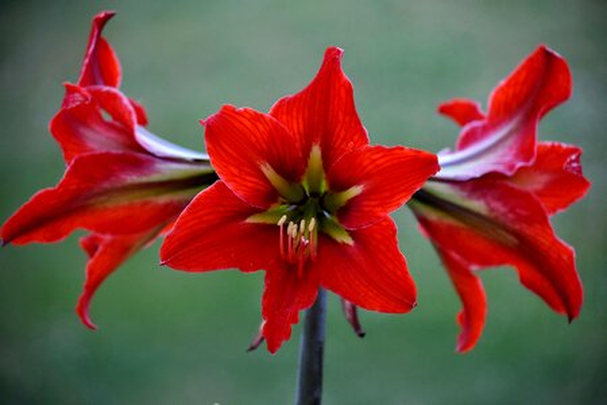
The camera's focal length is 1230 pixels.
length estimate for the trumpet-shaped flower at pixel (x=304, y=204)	5.7 in
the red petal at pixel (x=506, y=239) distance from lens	24.4 in
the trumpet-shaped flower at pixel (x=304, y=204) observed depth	24.3 in
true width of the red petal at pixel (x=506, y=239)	1.7 in
